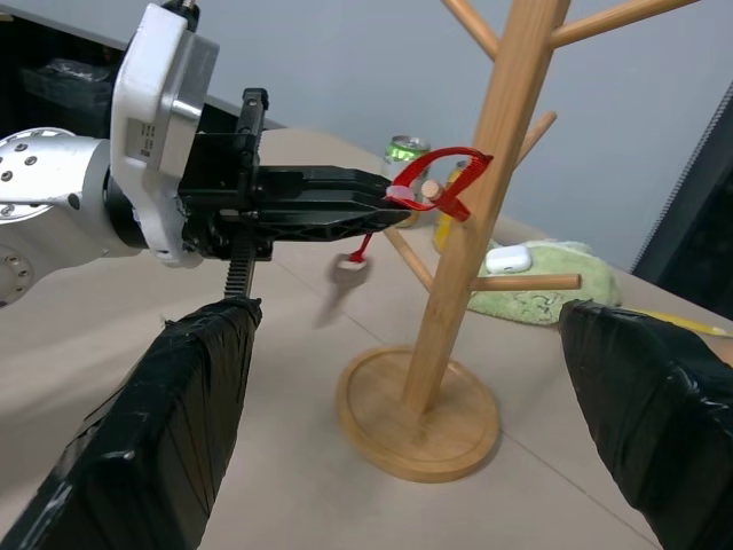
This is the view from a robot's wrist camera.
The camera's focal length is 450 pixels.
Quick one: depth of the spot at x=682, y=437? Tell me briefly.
0.06 m or so.

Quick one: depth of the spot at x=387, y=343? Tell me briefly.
0.41 m or so.

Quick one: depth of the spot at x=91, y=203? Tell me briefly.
0.20 m or so.

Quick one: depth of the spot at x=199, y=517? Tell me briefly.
0.07 m or so.

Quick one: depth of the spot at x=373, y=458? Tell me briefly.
0.30 m or so.

